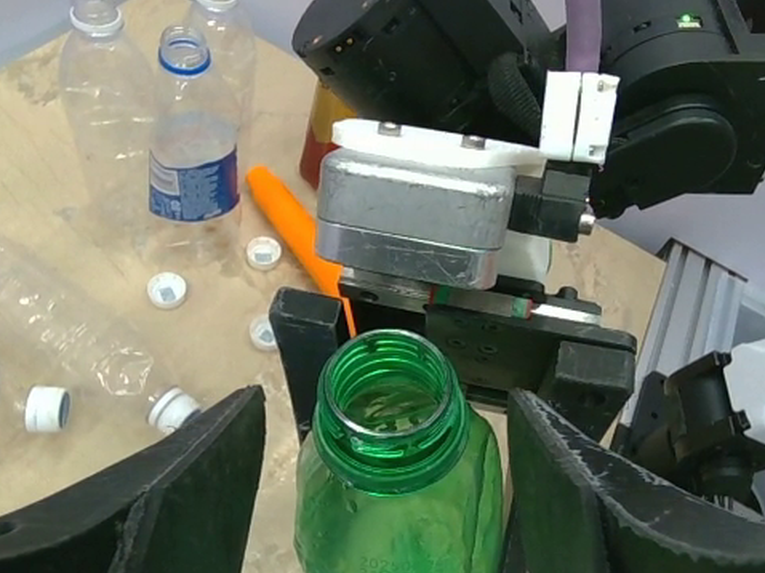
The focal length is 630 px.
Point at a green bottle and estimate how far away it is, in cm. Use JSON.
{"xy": [399, 527], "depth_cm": 13.6}
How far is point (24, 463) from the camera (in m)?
0.428
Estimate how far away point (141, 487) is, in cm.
8.7
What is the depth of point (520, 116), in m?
0.206
